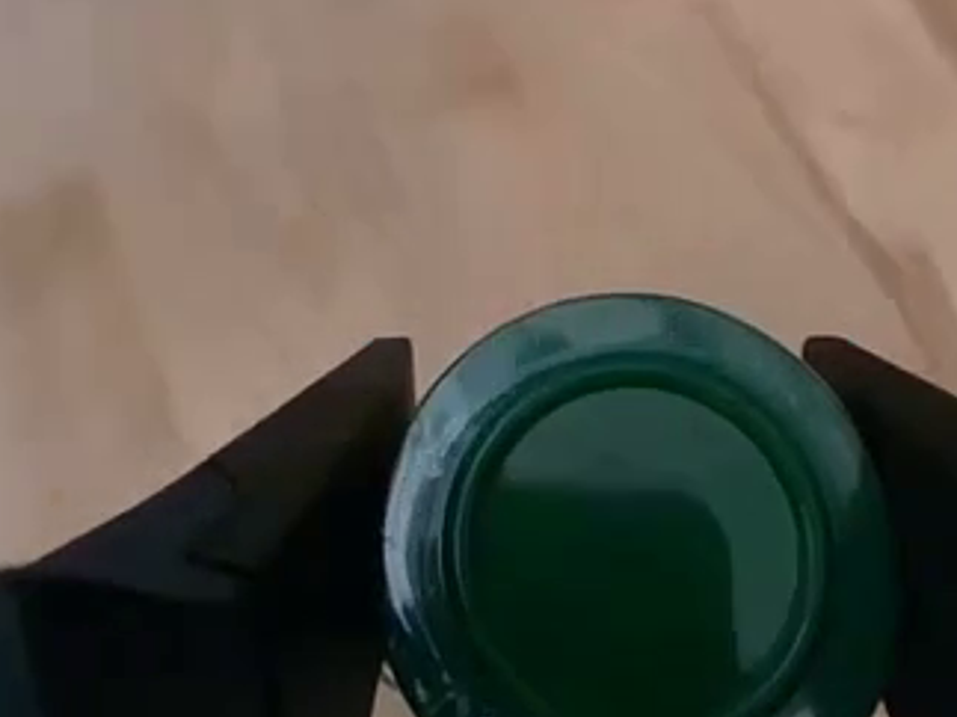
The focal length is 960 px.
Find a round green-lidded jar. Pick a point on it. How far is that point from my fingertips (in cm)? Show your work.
Where the fingertips would meet: at (612, 393), depth ≈ 11.0 cm
Round green-lidded jar: at (635, 519), depth ≈ 7.8 cm
Ahead = object depth - fingertip depth = 7.8 - 11.0 = -3.2 cm
Right of the fingertips ≈ -0.1 cm
Down from the fingertips ≈ 0.5 cm
Straight-line distance = √(ahead² + right² + down²) = √((-3.2)² + (-0.1)² + 0.5²) = 3.2 cm
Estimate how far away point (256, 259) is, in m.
0.20
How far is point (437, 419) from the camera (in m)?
0.08
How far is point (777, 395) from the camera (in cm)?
8.1
